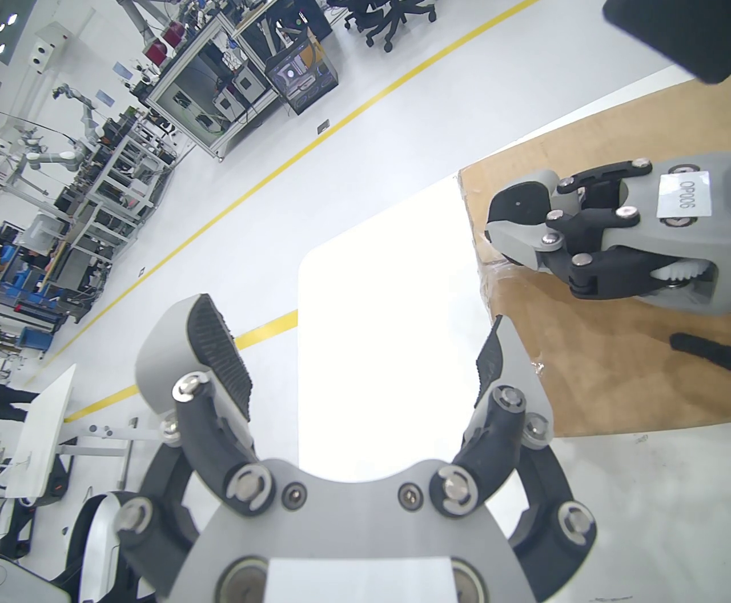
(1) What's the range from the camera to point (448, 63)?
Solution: about 1.63 m
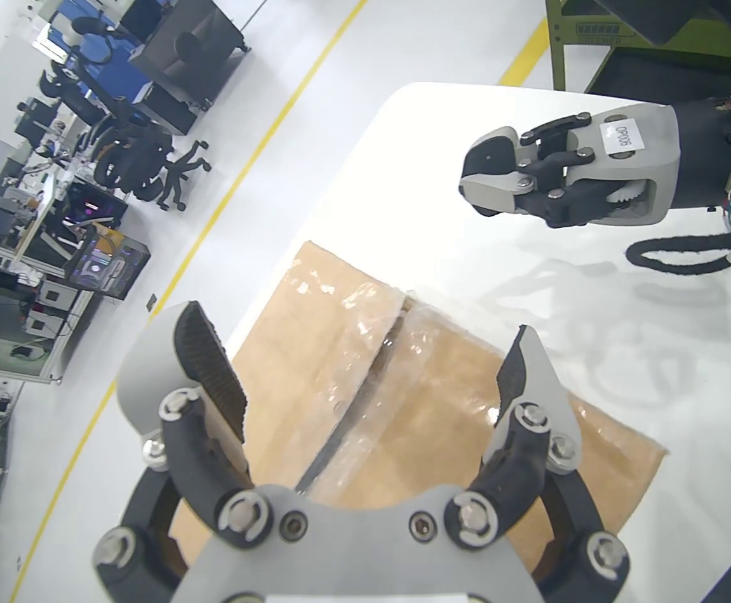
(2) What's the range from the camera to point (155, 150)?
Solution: about 2.30 m
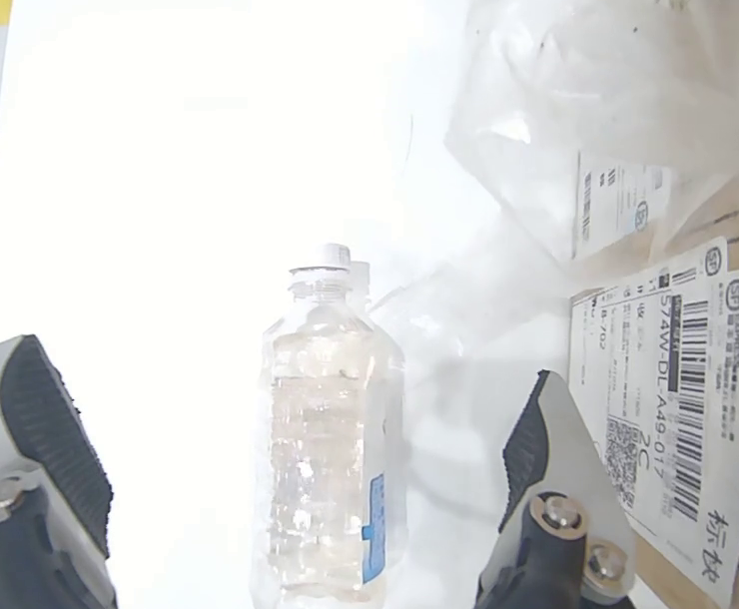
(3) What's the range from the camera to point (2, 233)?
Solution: about 0.29 m
